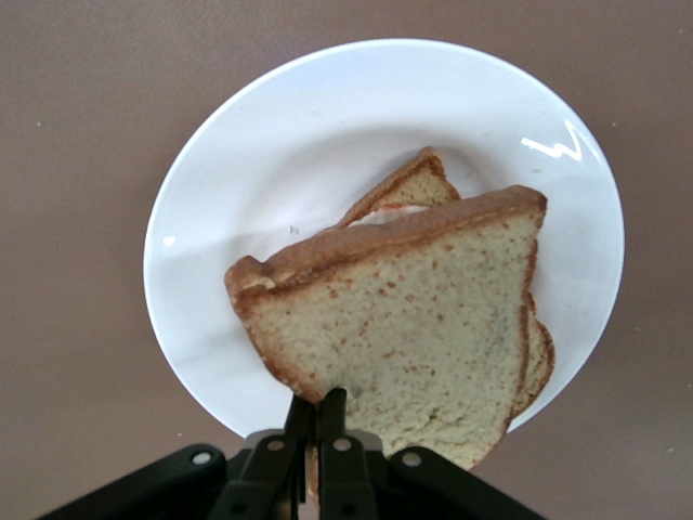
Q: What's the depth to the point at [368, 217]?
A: about 177mm
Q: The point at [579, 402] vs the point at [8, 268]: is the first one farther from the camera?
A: yes
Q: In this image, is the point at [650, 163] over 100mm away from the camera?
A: yes
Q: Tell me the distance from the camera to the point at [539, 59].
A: about 191mm
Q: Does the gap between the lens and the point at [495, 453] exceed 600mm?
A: no
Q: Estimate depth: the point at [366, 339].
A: about 141mm
